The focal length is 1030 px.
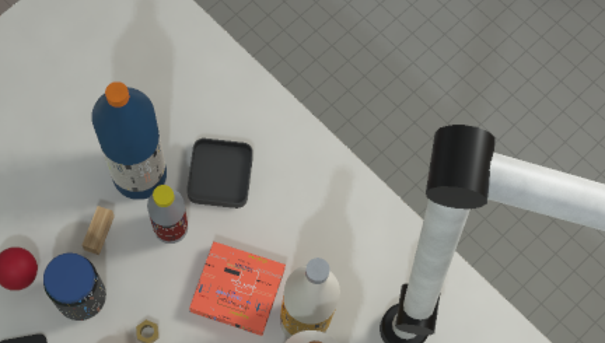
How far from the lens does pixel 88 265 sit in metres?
1.462

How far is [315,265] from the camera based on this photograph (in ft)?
4.244

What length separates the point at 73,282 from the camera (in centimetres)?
145.2

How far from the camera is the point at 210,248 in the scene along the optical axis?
1.575 metres

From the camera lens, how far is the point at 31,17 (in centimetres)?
172.9

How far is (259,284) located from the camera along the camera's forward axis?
5.113 ft

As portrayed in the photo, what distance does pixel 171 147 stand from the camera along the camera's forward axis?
5.448 ft

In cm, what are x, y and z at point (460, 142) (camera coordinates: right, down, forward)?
(13.9, -2.6, 92.2)

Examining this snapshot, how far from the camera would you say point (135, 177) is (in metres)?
1.529

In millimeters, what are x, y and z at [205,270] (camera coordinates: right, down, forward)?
(-148, 152, 1562)

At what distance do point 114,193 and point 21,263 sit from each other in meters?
0.193

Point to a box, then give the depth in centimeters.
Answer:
[237,289], 155.4 centimeters
